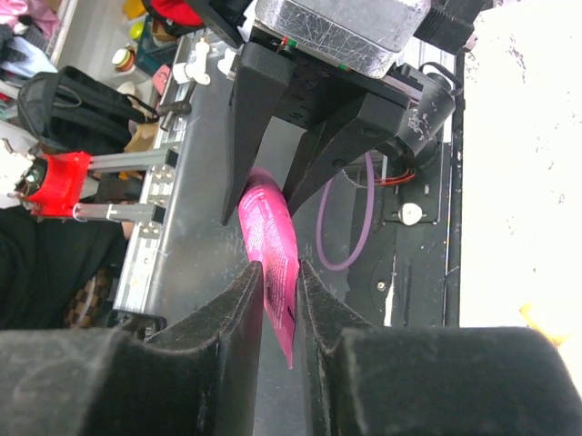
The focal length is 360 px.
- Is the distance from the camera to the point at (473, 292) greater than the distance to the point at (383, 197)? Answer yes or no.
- no
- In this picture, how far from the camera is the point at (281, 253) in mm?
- 147 millimeters
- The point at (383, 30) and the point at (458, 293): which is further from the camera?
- the point at (458, 293)
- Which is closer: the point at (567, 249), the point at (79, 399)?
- the point at (79, 399)
